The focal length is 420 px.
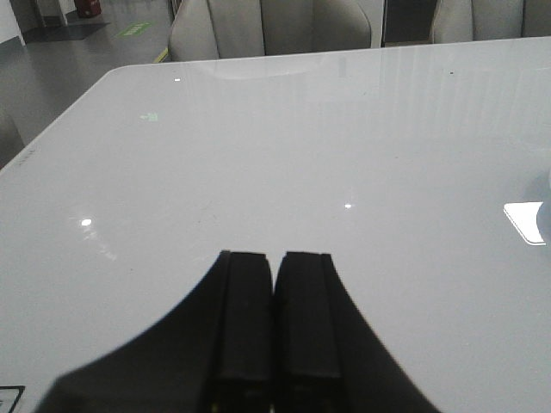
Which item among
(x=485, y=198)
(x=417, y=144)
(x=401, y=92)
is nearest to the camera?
(x=485, y=198)

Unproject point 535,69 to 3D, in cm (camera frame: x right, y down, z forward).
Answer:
(41.2, -18.8, 67.7)

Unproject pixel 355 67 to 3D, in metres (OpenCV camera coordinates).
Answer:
(0.143, -0.216, 0.762)

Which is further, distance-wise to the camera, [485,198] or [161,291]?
[485,198]

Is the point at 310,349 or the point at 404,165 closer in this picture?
the point at 310,349

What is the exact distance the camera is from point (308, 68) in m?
0.78

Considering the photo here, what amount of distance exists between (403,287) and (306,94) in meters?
0.42

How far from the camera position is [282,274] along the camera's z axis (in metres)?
0.10

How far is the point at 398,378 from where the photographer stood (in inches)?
2.78

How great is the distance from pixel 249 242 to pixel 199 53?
2.492 ft

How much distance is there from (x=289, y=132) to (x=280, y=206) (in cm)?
16.9

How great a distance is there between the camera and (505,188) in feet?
1.34

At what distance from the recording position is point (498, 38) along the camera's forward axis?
988mm

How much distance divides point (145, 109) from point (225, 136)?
180 mm

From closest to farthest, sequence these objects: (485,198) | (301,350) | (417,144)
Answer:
(301,350)
(485,198)
(417,144)

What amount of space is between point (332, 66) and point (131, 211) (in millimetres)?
495

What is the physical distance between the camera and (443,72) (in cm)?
69.9

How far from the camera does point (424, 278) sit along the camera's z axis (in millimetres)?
321

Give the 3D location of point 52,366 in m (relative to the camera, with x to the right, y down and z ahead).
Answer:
(-0.148, 0.119, 0.281)

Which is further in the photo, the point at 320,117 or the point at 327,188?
the point at 320,117

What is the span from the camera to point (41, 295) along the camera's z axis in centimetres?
33.9

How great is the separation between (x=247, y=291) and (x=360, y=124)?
0.49 m

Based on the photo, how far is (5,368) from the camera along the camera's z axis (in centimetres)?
28.2
